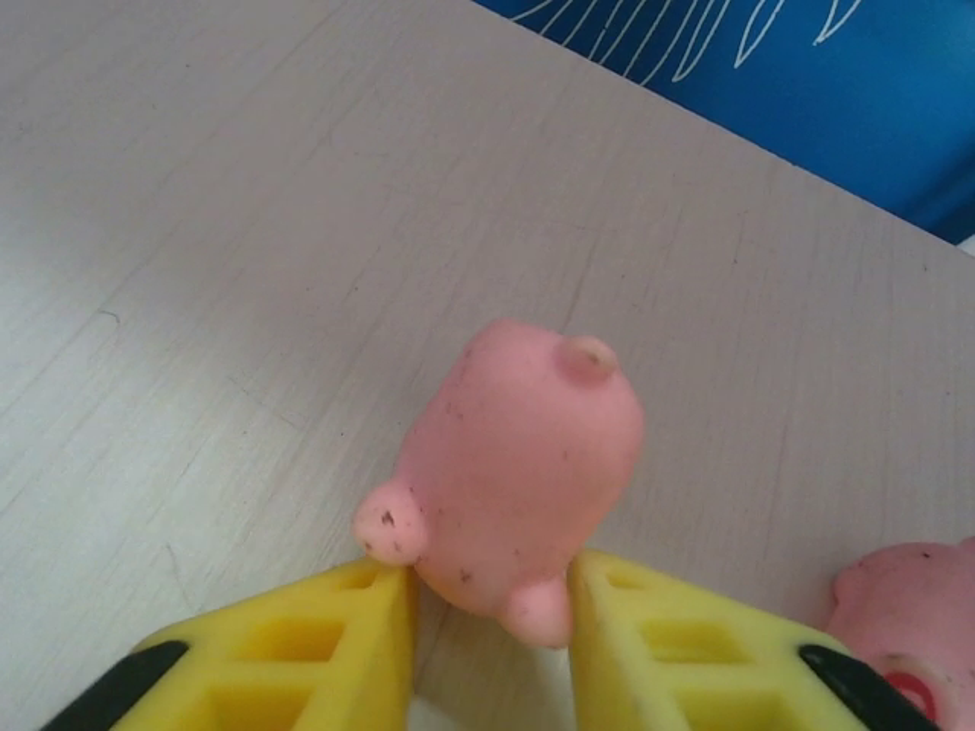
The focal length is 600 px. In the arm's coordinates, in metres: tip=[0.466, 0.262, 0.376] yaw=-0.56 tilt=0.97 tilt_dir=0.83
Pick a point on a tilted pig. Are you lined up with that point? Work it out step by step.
Tilted pig: at (511, 465)
Where the gripper would land if lowered straight down: (493, 579)
Gap right in the picture ≈ -0.005 m (measured in the arm's xy plane; from this camera angle, the point appears right of the landing spot)
Gap up in the picture ≈ 0.010 m
Picture right, in the arm's axes = (cos(yaw), sin(yaw)) = (cos(-0.56), sin(-0.56)) = (0.847, -0.531)
Picture up, in the arm's axes = (-sin(yaw), cos(yaw)) = (0.531, 0.847)
Move = gap right * picture right + gap up * picture up = -0.005 * (0.847, -0.531) + 0.010 * (0.531, 0.847) = (0.001, 0.011) m
New position = tip + move = (0.466, 0.262) + (0.001, 0.011) = (0.467, 0.273) m
Length of the move = sqrt(0.001^2 + 0.011^2) = 0.011 m
Lined up (within 0.02 m)? 0.011 < 0.02, so yes
